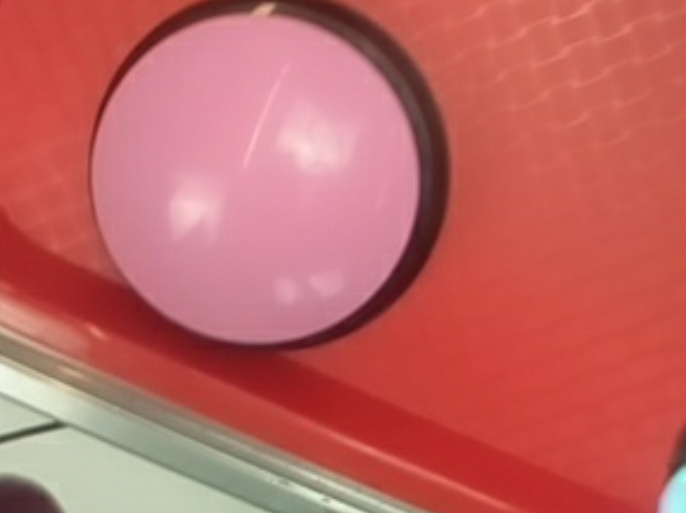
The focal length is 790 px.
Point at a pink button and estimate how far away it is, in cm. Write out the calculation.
Pixel: (269, 186)
Endpoints: (93, 169), (445, 169)
Span in the image = 445 - 93 = 352 px
Physical span ~ 7.5 cm
Depth = focal length * physical span / span in the image = 790 * 7.5 / 352 = 16.8 cm
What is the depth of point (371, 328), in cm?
20.5
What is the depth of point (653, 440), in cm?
21.2
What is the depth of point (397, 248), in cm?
16.4
